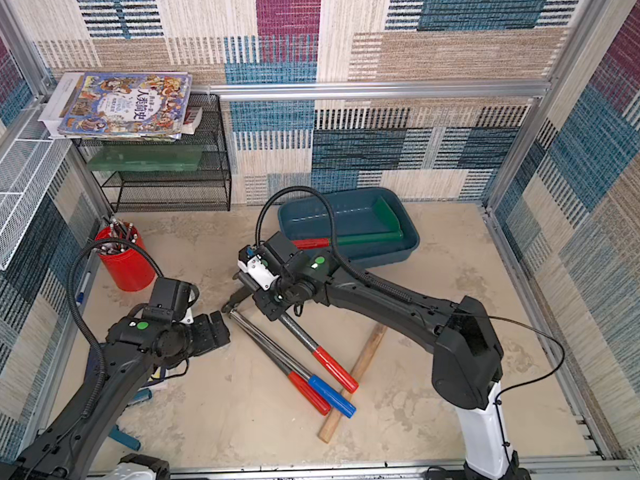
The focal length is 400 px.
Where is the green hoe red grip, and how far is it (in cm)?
(390, 231), 114.5 cm
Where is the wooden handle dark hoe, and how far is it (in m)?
(369, 351), 0.922 m
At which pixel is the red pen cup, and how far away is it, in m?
(119, 261), 0.938 m
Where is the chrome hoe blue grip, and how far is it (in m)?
(337, 400), 0.818 m
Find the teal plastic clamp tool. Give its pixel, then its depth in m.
(141, 394), 0.869 m
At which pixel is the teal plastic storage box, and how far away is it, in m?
(310, 216), 1.212 m
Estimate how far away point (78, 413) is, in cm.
46.2
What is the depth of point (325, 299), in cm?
63.4
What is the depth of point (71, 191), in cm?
109.3
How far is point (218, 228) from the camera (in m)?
1.188
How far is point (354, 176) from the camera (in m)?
1.200
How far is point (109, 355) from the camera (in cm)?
53.7
